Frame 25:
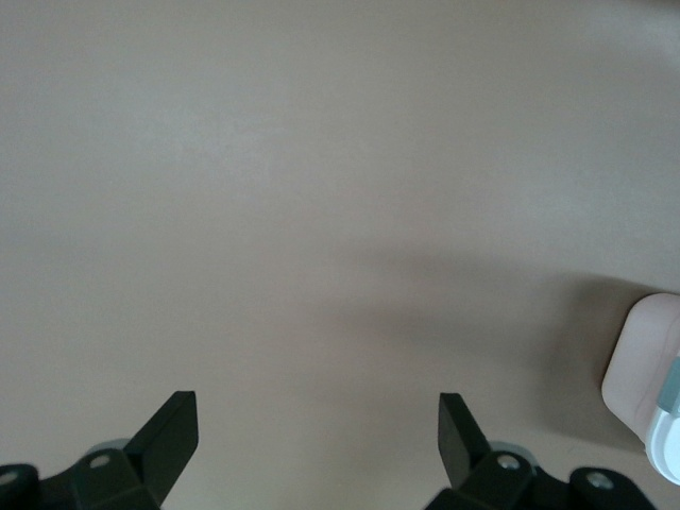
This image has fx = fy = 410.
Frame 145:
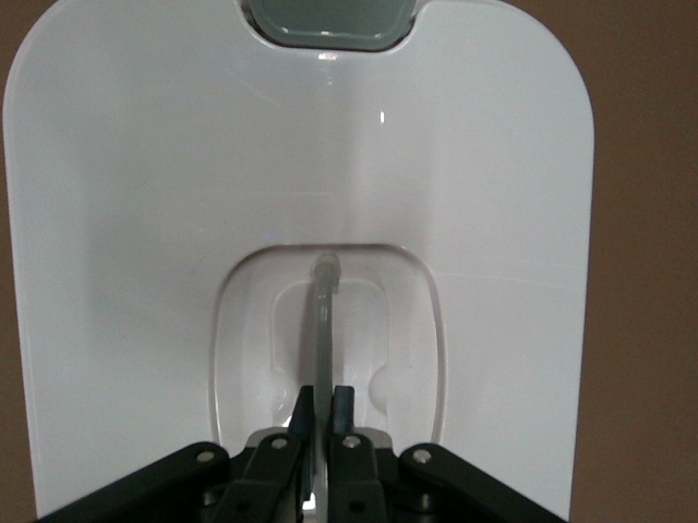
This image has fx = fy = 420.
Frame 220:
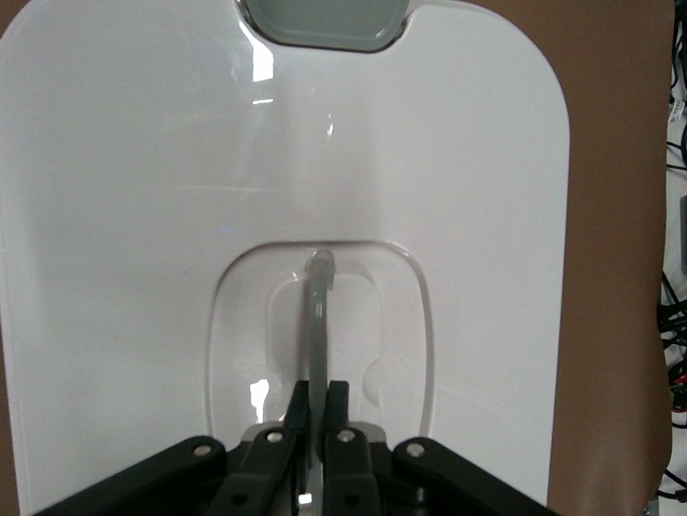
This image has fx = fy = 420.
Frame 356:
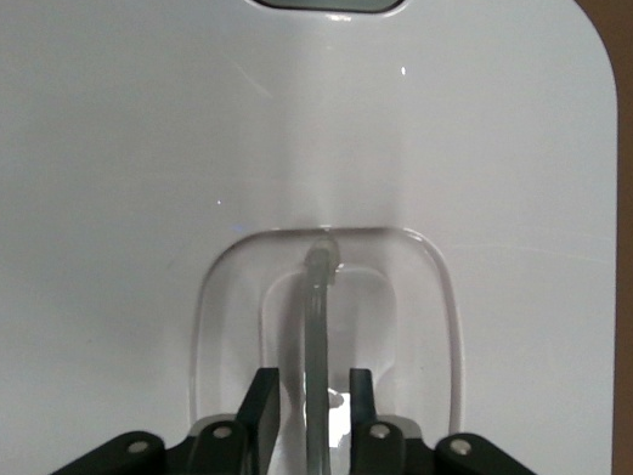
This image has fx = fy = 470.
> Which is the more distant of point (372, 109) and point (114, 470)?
point (372, 109)
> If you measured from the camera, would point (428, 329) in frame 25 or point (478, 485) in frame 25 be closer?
point (478, 485) in frame 25
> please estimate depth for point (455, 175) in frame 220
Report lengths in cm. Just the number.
17.9
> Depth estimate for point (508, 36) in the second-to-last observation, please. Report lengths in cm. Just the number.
18.4
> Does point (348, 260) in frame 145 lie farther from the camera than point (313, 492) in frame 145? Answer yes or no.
yes
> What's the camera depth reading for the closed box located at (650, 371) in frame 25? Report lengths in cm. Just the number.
52.3
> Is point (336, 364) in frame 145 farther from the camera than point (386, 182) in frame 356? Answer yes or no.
yes
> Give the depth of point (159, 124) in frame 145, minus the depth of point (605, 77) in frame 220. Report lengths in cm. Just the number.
-28.7
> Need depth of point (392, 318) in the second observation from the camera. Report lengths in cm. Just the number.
21.1
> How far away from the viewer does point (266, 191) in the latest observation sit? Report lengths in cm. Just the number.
16.0
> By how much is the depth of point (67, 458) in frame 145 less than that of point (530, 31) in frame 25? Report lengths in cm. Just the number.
36.9
